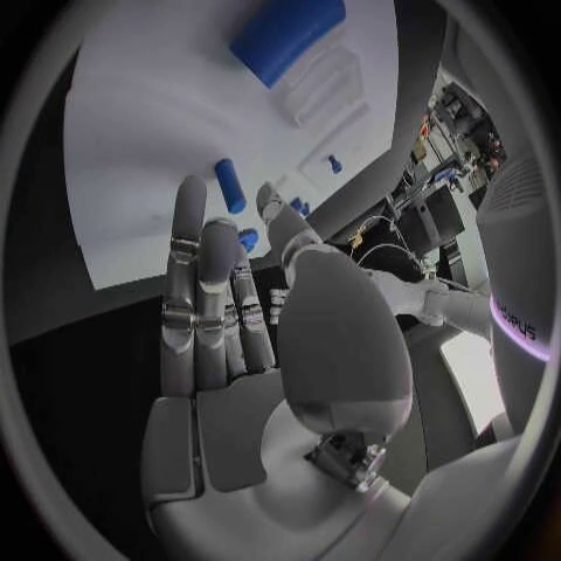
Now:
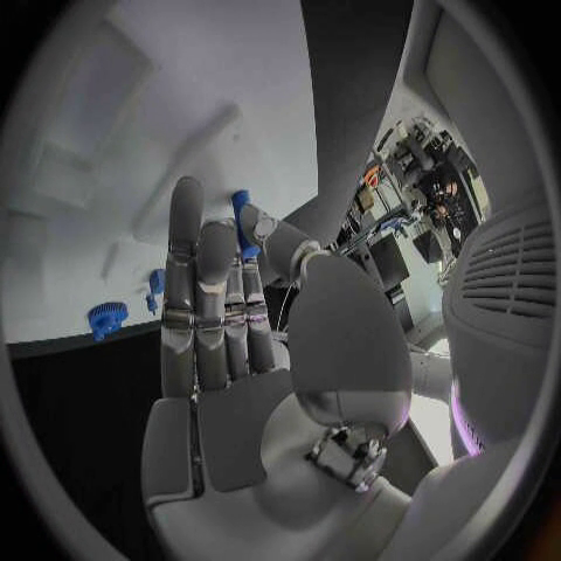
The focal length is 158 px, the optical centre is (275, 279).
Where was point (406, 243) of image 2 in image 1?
[461, 198]
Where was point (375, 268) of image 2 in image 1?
[432, 220]
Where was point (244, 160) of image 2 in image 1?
[361, 131]
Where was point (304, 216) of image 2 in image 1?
[376, 168]
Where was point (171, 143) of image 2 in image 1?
[339, 121]
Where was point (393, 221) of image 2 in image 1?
[446, 172]
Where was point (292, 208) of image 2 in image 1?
[373, 160]
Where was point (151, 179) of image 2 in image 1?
[323, 137]
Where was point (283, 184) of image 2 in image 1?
[373, 143]
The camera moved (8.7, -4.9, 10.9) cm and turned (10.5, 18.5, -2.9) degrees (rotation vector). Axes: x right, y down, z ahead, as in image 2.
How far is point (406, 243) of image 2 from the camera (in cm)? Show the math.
Same point in image 1: (461, 198)
Lens distortion: too large to triangulate
Depth by eye ≈ 249.5 cm
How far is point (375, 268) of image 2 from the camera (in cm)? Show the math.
Same point in image 1: (432, 220)
Lens distortion: too large to triangulate
Depth by eye ≈ 99.9 cm
